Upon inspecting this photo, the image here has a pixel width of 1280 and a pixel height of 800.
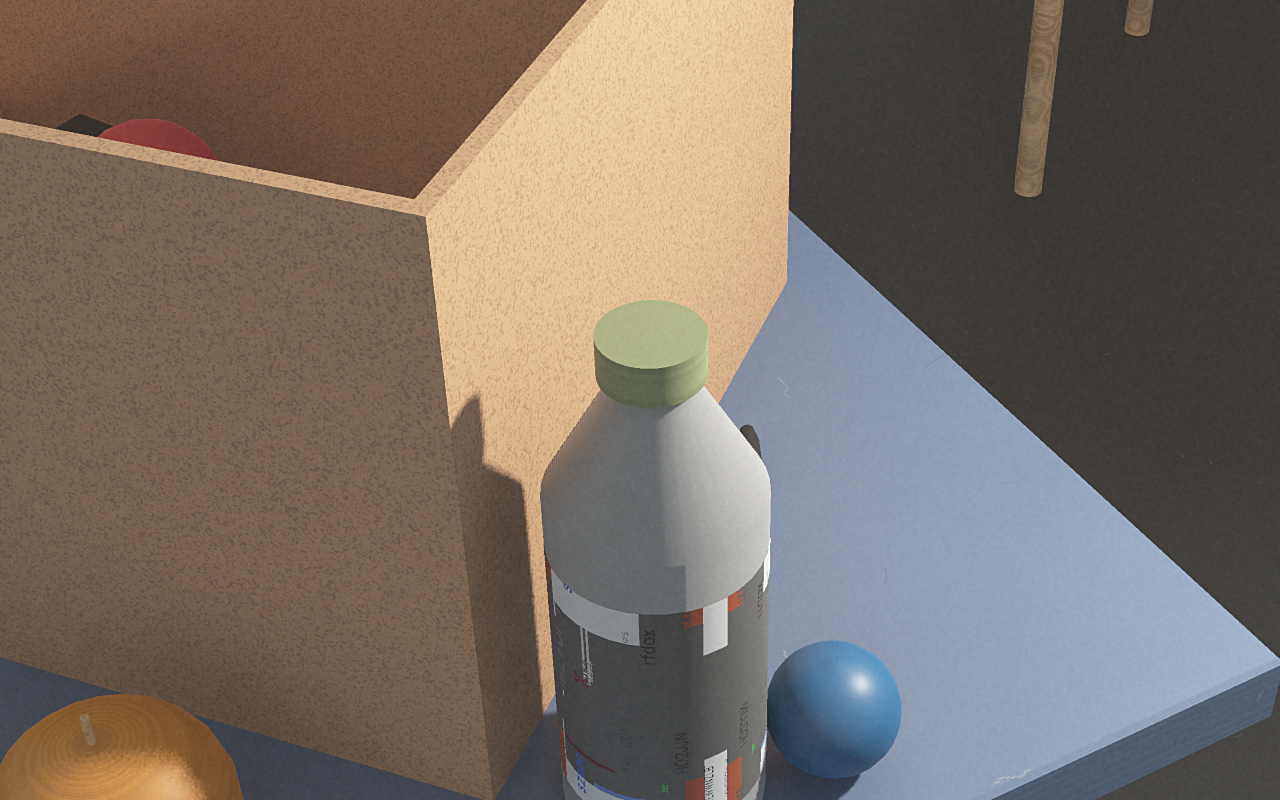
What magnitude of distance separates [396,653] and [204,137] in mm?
389

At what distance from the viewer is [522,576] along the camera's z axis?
0.592 meters

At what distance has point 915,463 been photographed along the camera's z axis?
732 mm

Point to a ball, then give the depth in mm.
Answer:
[833, 709], 587 mm

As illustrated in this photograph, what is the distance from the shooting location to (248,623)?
60.1 centimetres

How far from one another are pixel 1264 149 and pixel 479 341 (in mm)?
1694

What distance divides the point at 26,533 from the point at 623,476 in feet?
0.717

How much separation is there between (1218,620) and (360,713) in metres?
0.292

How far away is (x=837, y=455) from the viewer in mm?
737

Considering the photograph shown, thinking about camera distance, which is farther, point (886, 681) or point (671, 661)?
point (886, 681)

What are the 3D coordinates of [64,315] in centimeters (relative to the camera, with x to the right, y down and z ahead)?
(-16.2, -2.4, 54.5)

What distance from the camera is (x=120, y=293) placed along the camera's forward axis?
531 mm

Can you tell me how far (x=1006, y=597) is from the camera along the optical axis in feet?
2.215

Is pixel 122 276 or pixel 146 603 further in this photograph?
pixel 146 603

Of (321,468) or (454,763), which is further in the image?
(454,763)

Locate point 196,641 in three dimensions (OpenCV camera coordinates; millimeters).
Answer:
(-141, 77, 617)

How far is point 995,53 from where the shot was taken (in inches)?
87.42

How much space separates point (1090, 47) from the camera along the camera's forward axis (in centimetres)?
222.5
